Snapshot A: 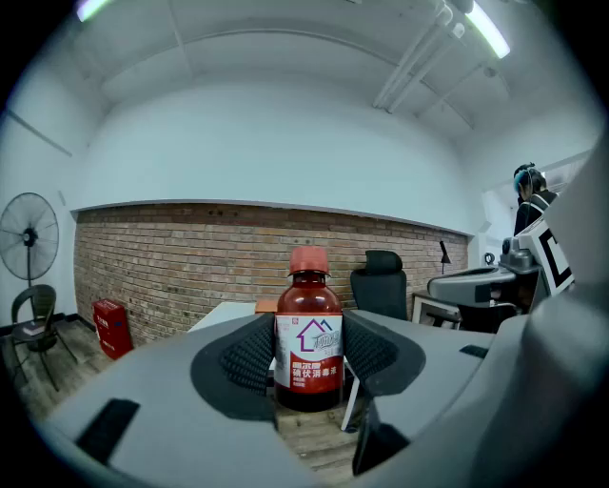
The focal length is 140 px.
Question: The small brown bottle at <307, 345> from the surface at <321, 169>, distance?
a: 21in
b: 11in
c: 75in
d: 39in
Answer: d

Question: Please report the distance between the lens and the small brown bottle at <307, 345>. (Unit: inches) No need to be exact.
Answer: 3in

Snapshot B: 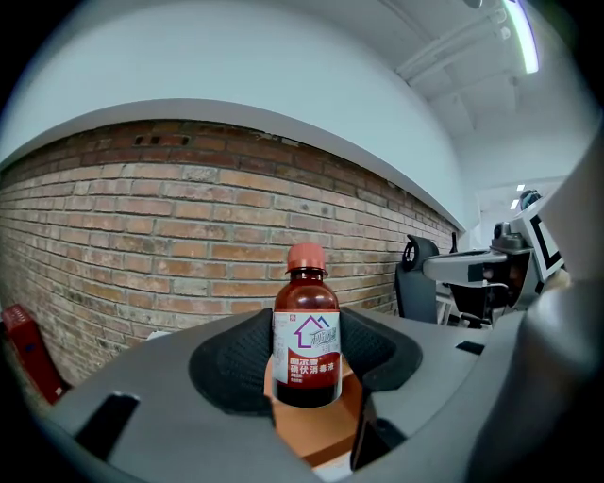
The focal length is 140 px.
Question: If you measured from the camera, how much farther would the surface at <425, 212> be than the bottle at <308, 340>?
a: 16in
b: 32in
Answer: b

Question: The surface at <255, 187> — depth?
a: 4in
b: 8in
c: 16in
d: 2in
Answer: c

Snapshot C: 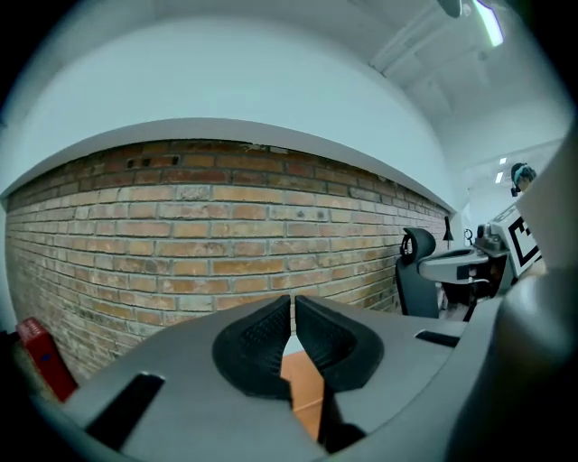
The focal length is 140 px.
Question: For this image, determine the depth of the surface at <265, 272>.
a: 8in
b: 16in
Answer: b

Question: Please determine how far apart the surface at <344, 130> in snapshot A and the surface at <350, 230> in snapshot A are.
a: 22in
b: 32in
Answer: b

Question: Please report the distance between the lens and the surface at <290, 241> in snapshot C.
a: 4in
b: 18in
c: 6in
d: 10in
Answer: b

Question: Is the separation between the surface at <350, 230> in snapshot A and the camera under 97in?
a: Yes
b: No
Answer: a

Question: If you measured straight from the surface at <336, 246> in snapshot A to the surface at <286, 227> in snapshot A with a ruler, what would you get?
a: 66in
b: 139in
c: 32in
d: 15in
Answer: d

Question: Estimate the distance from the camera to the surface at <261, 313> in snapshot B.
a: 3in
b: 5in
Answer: a

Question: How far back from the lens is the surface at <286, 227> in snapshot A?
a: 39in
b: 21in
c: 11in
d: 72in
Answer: a

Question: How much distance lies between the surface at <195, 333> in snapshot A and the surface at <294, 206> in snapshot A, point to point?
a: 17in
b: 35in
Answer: b

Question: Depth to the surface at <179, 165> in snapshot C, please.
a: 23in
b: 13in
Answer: b

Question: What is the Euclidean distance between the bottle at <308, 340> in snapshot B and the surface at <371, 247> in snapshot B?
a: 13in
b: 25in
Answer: b

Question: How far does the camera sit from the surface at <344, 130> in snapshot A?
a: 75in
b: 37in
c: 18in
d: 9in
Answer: b

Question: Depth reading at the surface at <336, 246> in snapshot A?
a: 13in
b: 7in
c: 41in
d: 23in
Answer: c

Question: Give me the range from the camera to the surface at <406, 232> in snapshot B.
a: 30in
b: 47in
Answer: a

